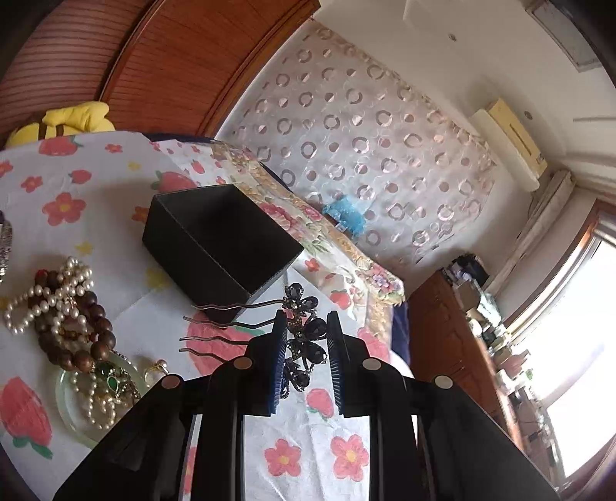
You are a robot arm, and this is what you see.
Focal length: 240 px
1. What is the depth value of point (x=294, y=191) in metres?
2.1 m
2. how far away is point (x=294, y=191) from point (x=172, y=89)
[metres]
1.5 m
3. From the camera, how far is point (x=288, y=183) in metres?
2.1 m
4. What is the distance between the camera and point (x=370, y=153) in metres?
1.8 m
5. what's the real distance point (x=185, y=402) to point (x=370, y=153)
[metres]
2.1 m
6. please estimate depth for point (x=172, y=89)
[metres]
0.7 m
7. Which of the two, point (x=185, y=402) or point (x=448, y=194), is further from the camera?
point (x=448, y=194)
